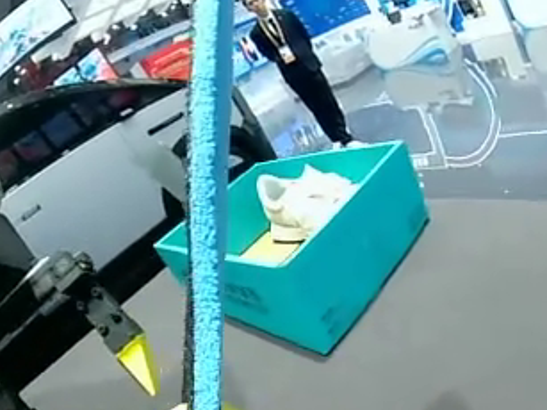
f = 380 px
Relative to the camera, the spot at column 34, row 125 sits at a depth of 223.7 cm.
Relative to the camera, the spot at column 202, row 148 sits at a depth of 7.5 cm.
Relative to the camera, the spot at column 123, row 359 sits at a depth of 20.2 cm.
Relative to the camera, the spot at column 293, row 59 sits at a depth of 325.5 cm.
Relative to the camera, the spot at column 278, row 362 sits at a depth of 46.0 cm.
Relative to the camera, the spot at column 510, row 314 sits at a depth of 35.0 cm.
